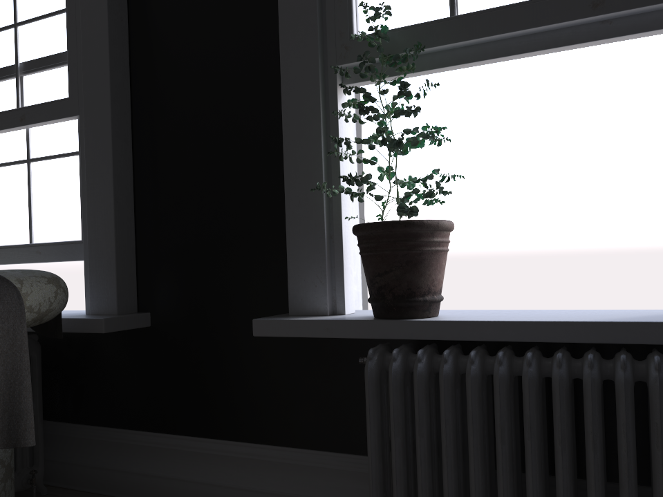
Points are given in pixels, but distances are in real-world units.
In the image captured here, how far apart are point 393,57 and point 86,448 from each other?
96.7 inches

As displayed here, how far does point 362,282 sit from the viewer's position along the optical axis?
2.81 meters

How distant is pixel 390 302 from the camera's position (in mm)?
2130

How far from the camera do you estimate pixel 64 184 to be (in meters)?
3.21

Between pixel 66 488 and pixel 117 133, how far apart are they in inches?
72.6

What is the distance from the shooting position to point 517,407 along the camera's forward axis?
205 centimetres

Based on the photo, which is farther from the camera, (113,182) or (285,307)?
(113,182)

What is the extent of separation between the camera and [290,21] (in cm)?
251

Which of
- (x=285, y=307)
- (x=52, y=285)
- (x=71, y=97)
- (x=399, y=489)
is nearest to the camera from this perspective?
(x=399, y=489)

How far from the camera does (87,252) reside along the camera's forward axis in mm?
3024

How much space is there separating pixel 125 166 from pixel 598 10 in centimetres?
215

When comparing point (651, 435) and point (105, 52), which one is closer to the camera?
point (651, 435)

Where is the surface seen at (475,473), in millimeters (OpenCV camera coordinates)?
(452, 706, 1910)

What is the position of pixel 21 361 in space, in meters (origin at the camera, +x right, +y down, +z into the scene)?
(-0.99, 0.36, 1.95)

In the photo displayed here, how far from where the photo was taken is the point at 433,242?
2119 mm

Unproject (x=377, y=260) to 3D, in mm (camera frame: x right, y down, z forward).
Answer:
(162, 44, 2143)

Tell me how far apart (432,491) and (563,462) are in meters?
0.44

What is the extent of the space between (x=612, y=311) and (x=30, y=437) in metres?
2.01

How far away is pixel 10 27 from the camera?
3.31 m

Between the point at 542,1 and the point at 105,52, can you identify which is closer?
the point at 542,1

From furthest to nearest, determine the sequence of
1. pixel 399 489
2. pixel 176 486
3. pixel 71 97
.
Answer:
1. pixel 71 97
2. pixel 176 486
3. pixel 399 489

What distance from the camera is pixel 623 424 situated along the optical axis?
1.73 metres

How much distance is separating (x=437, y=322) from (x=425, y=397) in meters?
0.25
